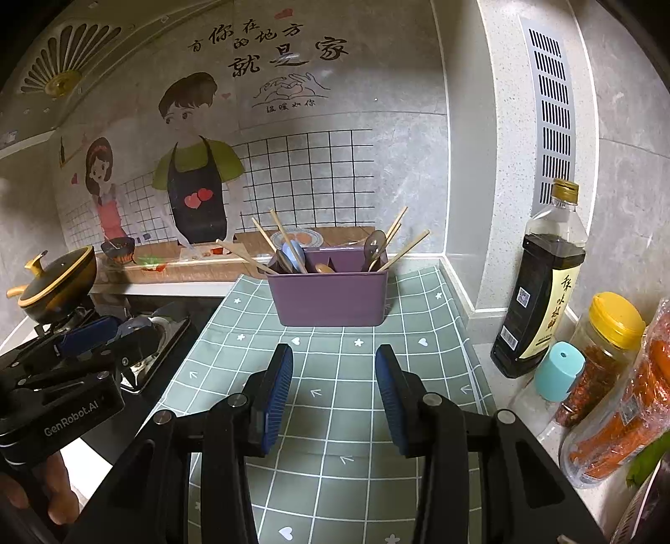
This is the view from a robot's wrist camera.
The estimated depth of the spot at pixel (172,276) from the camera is 61.3 centimeters.
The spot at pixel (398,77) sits 34.2 centimeters from the camera.
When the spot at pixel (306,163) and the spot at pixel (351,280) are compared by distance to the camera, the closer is the spot at pixel (351,280).
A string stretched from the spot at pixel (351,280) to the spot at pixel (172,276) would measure 52.8 centimeters.
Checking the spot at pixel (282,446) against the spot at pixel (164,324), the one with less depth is the spot at pixel (282,446).
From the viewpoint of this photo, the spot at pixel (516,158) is 22.8 centimeters away.
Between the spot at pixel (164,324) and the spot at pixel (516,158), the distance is 65.9 centimeters.
